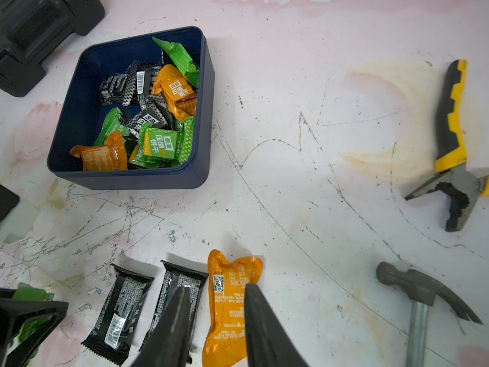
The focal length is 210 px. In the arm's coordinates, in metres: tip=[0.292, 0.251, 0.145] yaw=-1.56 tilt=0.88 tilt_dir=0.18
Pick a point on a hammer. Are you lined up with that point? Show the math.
Hammer: pixel (420, 286)
Spot straight below the gripper: (237, 285)
Offset right in the image ~ 0.150 m
Offset up in the image ~ 0.001 m
Image right, in the arm's axes = (cos(yaw), sin(yaw)) = (cos(-1.56), sin(-1.56)) = (0.011, -1.000)
Image up, in the arm's axes = (-sin(yaw), cos(yaw)) = (1.000, 0.011)
Move = offset right * image right + offset up * image up = 0.150 * (0.011, -1.000) + 0.001 * (1.000, 0.011) = (0.003, -0.150) m
Goal = tip + move = (0.292, 0.251) + (0.003, -0.150) = (0.295, 0.101) m
Length of the move = sqrt(0.003**2 + (-0.150)**2) = 0.150 m
Lined up (within 0.02 m)? 0.150 >= 0.02, so no
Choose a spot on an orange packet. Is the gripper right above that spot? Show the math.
Orange packet: pixel (108, 157)
Spot straight below the gripper: (237, 285)
Offset right in the image ~ -0.158 m
Offset up in the image ~ 0.134 m
Image right, in the arm's axes = (cos(yaw), sin(yaw)) = (cos(-1.56), sin(-1.56)) = (0.011, -1.000)
Image up, in the arm's axes = (-sin(yaw), cos(yaw)) = (1.000, 0.011)
Move = offset right * image right + offset up * image up = -0.158 * (0.011, -1.000) + 0.134 * (1.000, 0.011) = (0.132, 0.159) m
Goal = tip + move = (0.292, 0.251) + (0.132, 0.159) = (0.424, 0.410) m
Length of the move = sqrt(0.132**2 + 0.159**2) = 0.207 m
Lined up (within 0.02 m)? 0.207 >= 0.02, so no
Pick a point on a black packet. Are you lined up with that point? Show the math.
Black packet: pixel (108, 340)
Spot straight below the gripper: (237, 285)
Offset right in the image ~ -0.133 m
Offset up in the image ~ -0.051 m
Image right, in the arm's axes = (cos(yaw), sin(yaw)) = (cos(-1.56), sin(-1.56)) = (0.011, -1.000)
Image up, in the arm's axes = (-sin(yaw), cos(yaw)) = (1.000, 0.011)
Move = offset right * image right + offset up * image up = -0.133 * (0.011, -1.000) + (-0.051) * (1.000, 0.011) = (-0.052, 0.132) m
Goal = tip + move = (0.292, 0.251) + (-0.052, 0.132) = (0.240, 0.383) m
Length of the move = sqrt((-0.052)**2 + 0.132**2) = 0.142 m
Lined up (within 0.02 m)? 0.142 >= 0.02, so no
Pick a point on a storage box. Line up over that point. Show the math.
Storage box: pixel (104, 59)
Spot straight below the gripper: (237, 285)
Offset right in the image ~ -0.186 m
Offset up in the image ~ 0.283 m
Image right, in the arm's axes = (cos(yaw), sin(yaw)) = (cos(-1.56), sin(-1.56)) = (0.011, -1.000)
Image up, in the arm's axes = (-sin(yaw), cos(yaw)) = (1.000, 0.011)
Move = offset right * image right + offset up * image up = -0.186 * (0.011, -1.000) + 0.283 * (1.000, 0.011) = (0.281, 0.189) m
Goal = tip + move = (0.292, 0.251) + (0.281, 0.189) = (0.573, 0.440) m
Length of the move = sqrt(0.281**2 + 0.189**2) = 0.339 m
Lined up already (within 0.02 m)? 0.339 >= 0.02, so no
